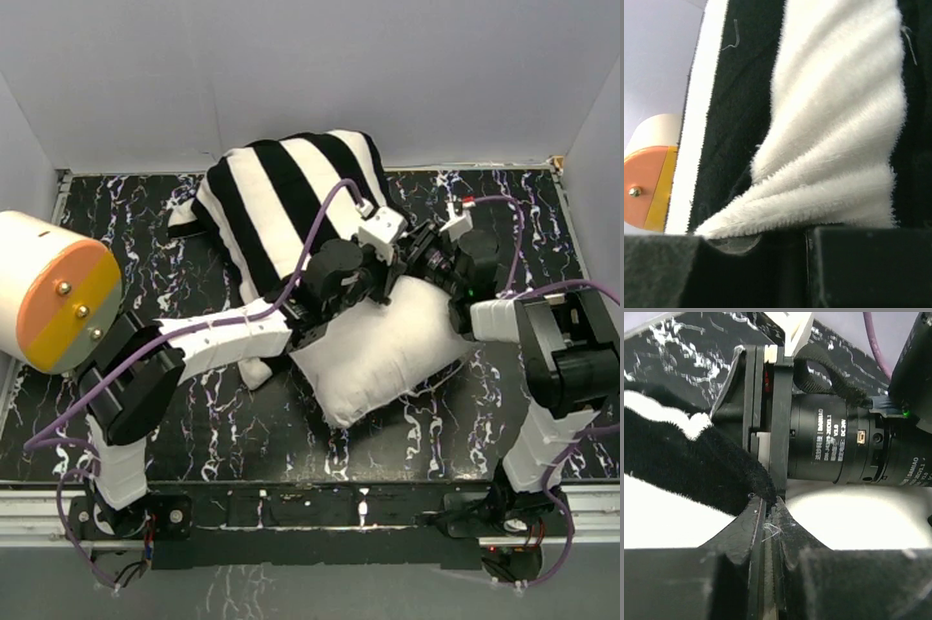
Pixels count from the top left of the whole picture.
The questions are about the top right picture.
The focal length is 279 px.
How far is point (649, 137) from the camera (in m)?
0.56
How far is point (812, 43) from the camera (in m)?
0.12
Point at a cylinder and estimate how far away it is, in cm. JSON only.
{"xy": [643, 186], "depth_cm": 54.6}
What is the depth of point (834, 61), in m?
0.11
